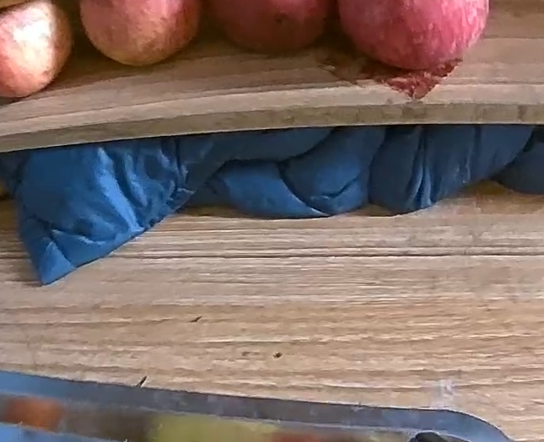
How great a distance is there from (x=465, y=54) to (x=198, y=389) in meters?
0.198

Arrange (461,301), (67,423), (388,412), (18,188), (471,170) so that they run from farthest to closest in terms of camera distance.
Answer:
1. (18,188)
2. (471,170)
3. (461,301)
4. (67,423)
5. (388,412)

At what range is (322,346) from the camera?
0.264 m

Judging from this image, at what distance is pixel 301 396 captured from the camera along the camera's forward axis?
0.814ft

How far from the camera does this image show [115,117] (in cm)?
29.7

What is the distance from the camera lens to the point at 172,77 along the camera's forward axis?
0.313 m

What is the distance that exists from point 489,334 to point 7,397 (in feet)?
0.692

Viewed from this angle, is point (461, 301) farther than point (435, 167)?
No

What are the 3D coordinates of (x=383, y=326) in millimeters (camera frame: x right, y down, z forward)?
(48, 45, 267)

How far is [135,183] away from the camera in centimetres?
31.8

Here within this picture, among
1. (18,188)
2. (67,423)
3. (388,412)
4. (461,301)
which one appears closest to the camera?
(388,412)

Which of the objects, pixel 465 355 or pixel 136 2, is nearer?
pixel 465 355

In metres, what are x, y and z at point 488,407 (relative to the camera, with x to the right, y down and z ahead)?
(0.087, 0.071, 0.231)

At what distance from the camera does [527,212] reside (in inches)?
11.83

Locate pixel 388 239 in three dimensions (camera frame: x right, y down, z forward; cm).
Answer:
(5.6, 0.8, 30.2)

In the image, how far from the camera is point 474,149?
0.287 meters

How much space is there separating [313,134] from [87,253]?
13.0 cm

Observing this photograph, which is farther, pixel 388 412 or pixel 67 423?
pixel 67 423

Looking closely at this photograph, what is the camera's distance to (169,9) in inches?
11.56

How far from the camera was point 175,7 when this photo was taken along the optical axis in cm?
29.4

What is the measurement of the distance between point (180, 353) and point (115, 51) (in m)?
0.154

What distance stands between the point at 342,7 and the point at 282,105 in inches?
2.16
